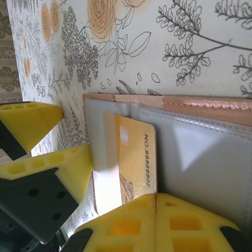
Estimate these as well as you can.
Give me the depth of the card holder seen at (220, 158). Use centimeters. About 7.1 centimeters from the camera.
the move, not forward, that aims the claw at the card holder seen at (220, 158)? Use centimeters. Shift 2.2 centimeters right and 3.1 centimeters up.
Report fingertip-to-credit card seen at (136, 152) range. Use centimeters. approx 2.7 centimeters
